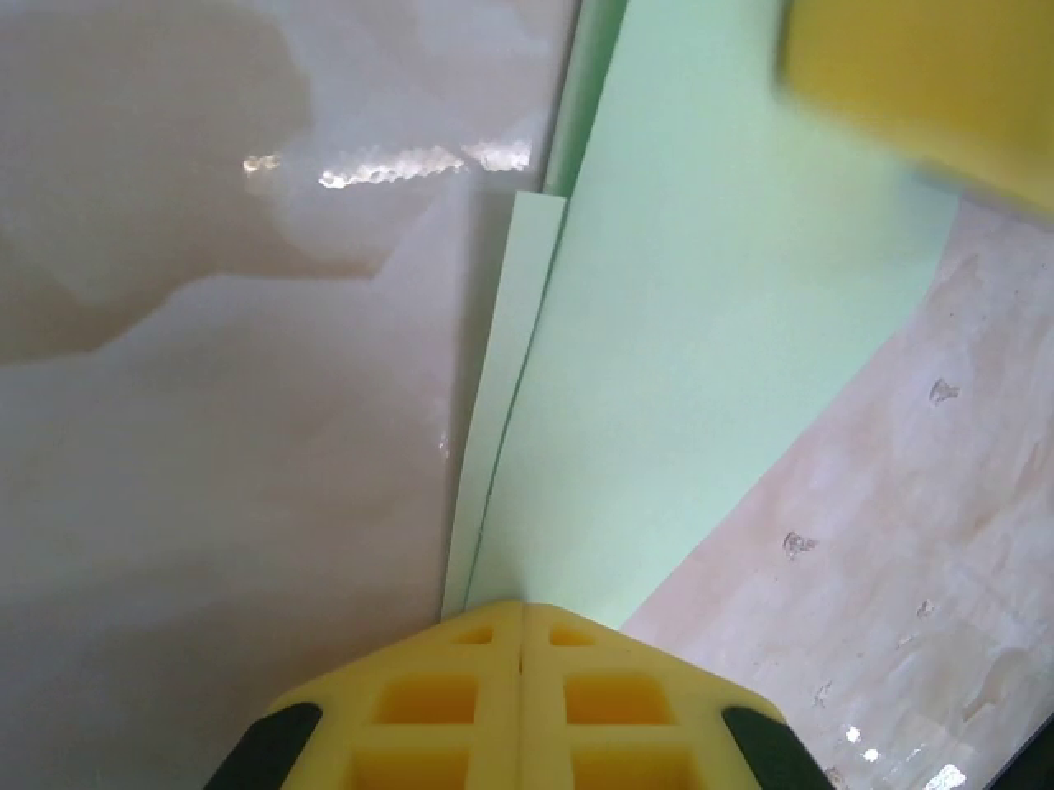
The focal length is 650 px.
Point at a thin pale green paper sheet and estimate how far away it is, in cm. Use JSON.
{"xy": [536, 213], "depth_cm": 7.6}
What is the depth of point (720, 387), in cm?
10.3
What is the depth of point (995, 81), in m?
0.061
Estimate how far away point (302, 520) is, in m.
0.072
